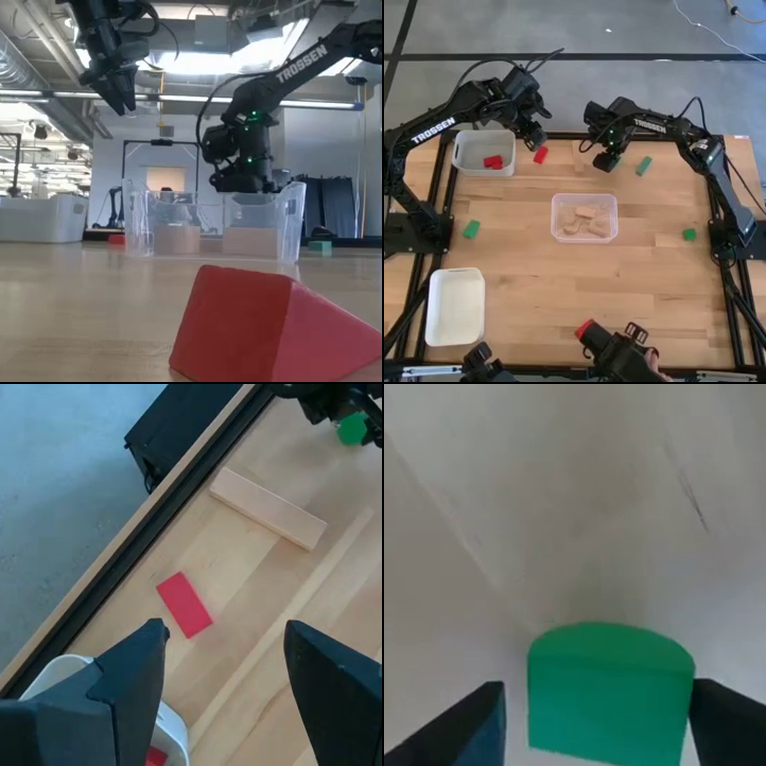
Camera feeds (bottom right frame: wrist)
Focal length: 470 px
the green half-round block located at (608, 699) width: 0.037 m.
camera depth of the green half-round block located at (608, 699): 0.108 m.
